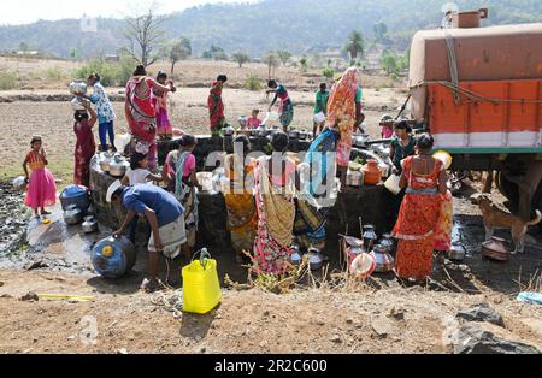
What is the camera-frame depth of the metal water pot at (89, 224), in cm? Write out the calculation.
Edge pixels: (89, 216), (89, 233)
True size across the view ~ 24.3 cm
Apparent size = 233 - 216 = 17 px
Focal length ~ 530 px
Depth = focal length * true size / apparent size = 530 * 24.3 / 17 = 757.6 cm
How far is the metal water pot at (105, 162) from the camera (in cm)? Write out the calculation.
Edge pixels: (109, 151), (103, 171)
True size across the view ~ 30.8 cm
Apparent size = sqrt((109 - 103)**2 + (171 - 151)**2) = 21 px
Depth = focal length * true size / apparent size = 530 * 30.8 / 21 = 777.3 cm
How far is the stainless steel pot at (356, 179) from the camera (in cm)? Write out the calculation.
Edge pixels: (354, 170), (354, 186)
True size across the view ~ 21.6 cm
Apparent size = 186 - 170 = 16 px
Depth = focal length * true size / apparent size = 530 * 21.6 / 16 = 715.5 cm
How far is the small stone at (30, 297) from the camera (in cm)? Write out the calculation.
Edge pixels: (20, 297), (39, 298)
True size across the view ~ 17.4 cm
Apparent size = sqrt((39 - 20)**2 + (298 - 297)**2) = 19 px
Depth = focal length * true size / apparent size = 530 * 17.4 / 19 = 485.4 cm
